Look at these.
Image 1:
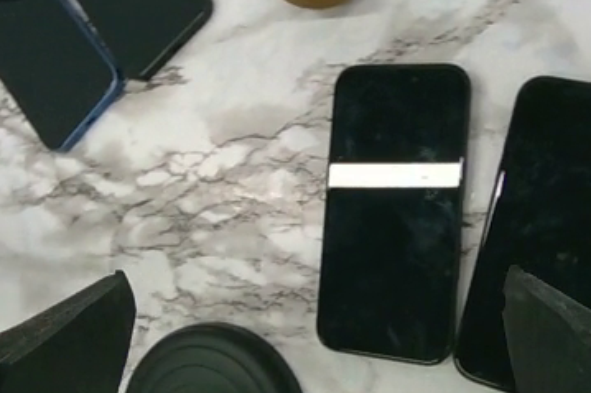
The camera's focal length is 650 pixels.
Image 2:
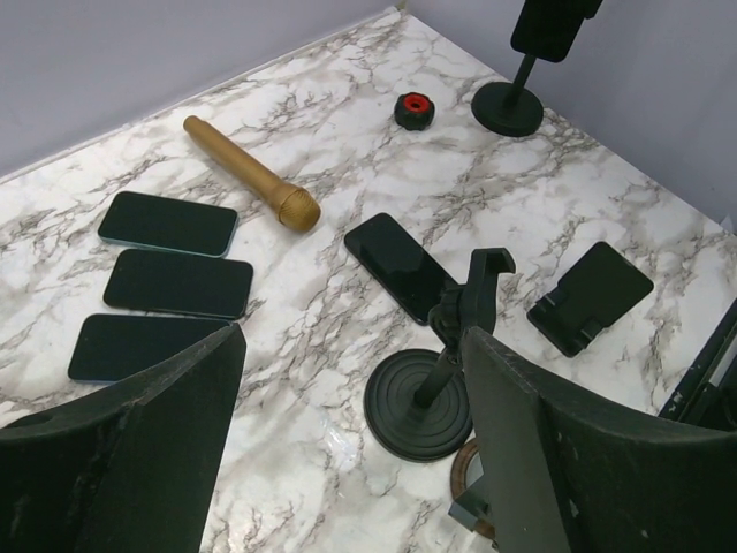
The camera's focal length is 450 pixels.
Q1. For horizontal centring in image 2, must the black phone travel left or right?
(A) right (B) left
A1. A

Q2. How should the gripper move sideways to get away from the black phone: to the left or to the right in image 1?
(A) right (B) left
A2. B

